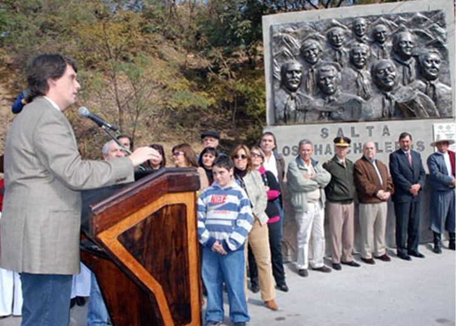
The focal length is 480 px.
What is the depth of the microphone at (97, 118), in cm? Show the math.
Opposite edges: (78, 108), (117, 130)
True size across the line of sight ≈ 21.9 cm
Size in the image = √((117 - 78)² + (130 - 108)²) = 45 px
Depth = focal length × true size / size in the image = 480 × 21.9 / 45 = 233.6 cm
